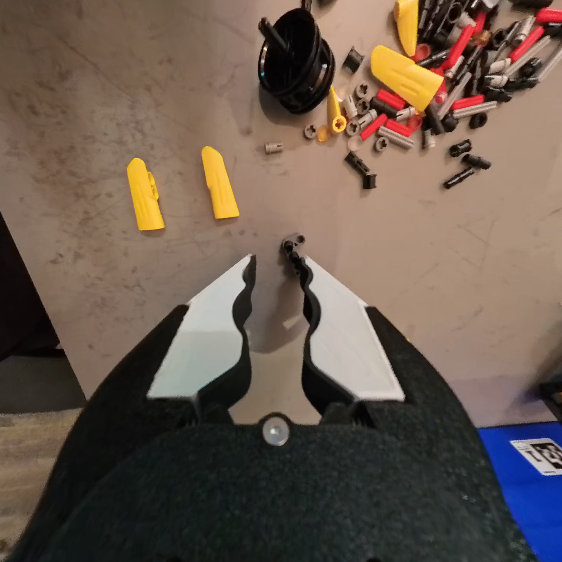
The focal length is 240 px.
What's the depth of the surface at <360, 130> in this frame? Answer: 14 centimeters
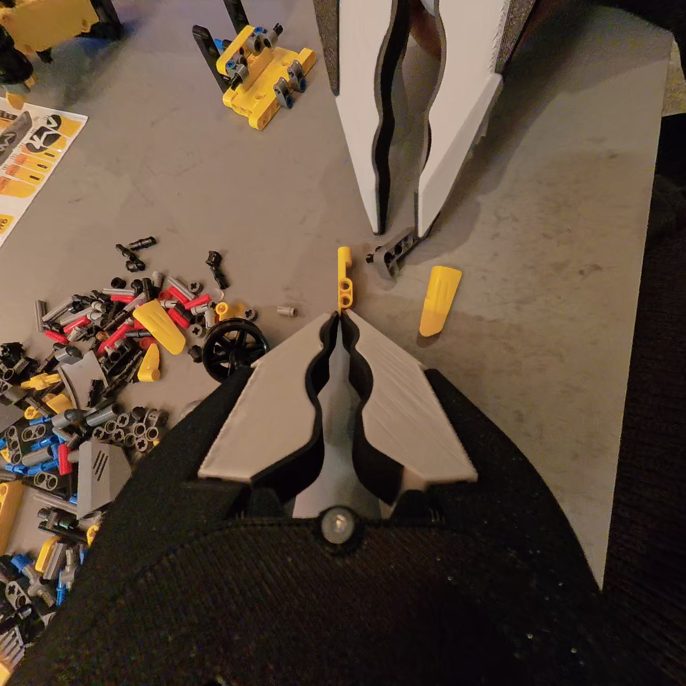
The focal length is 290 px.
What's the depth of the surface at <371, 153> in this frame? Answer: 14 centimeters
